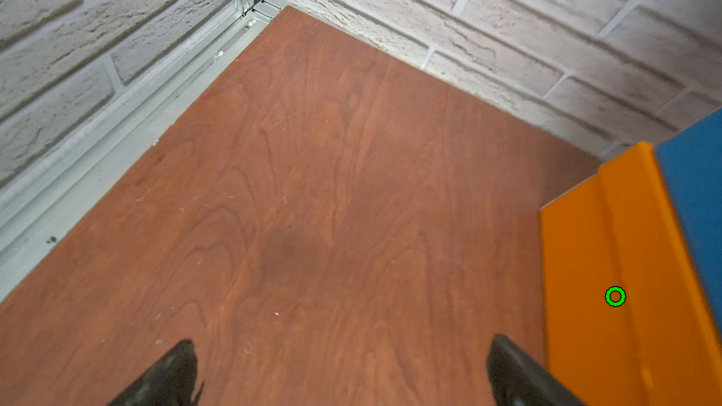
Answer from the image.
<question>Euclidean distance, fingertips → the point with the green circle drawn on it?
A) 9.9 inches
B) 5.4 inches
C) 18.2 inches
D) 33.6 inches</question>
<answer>A) 9.9 inches</answer>
